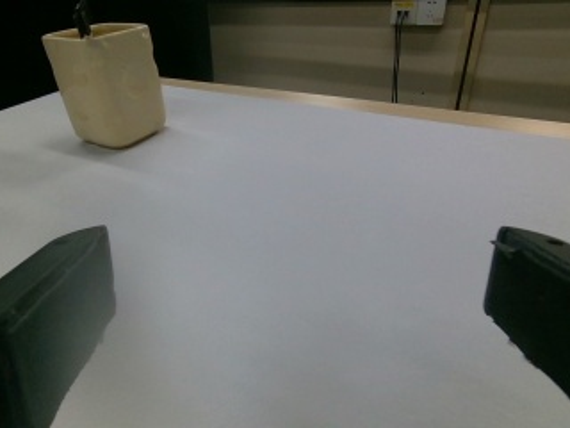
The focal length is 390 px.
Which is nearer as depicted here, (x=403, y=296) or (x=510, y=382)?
(x=510, y=382)

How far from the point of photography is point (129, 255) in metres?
0.247

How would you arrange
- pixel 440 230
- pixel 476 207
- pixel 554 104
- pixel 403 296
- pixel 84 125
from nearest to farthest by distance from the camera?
pixel 403 296
pixel 440 230
pixel 476 207
pixel 84 125
pixel 554 104

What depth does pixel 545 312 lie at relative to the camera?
0.076 meters

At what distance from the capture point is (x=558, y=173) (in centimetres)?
30.7

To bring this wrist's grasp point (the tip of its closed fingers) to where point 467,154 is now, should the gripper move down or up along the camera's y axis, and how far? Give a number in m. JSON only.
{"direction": "up", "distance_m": 0.058}

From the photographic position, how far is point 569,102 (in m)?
1.284

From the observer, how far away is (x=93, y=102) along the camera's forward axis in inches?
14.03

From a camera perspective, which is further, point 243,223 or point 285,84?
point 285,84

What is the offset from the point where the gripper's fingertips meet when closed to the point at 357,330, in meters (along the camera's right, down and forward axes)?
(0.033, 0.051, 0.080)

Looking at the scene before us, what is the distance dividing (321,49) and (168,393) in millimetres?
1533

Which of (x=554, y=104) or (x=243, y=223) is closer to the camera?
(x=243, y=223)

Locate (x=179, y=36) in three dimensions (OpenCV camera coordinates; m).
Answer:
(-0.337, -0.563, 1.206)

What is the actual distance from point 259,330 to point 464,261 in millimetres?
126

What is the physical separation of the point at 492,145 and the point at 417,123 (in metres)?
0.078

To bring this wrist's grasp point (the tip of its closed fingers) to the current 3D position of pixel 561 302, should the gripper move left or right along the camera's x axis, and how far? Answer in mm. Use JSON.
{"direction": "right", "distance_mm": 48}

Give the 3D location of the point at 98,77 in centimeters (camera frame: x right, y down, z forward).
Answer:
(-17.1, -12.5, 34.4)

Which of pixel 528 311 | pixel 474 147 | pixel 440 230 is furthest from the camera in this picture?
pixel 474 147

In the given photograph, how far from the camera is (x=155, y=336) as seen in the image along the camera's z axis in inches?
7.61

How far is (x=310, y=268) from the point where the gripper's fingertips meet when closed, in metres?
0.121

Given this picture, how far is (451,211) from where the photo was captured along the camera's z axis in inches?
10.73

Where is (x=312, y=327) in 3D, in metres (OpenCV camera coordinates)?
(0.013, 0.056, 0.194)

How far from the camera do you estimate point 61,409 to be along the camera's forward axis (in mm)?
161

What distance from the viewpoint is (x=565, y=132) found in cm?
41.6

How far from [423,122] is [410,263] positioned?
0.750 ft

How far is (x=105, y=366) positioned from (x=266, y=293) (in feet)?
0.288

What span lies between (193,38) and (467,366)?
1.327 meters
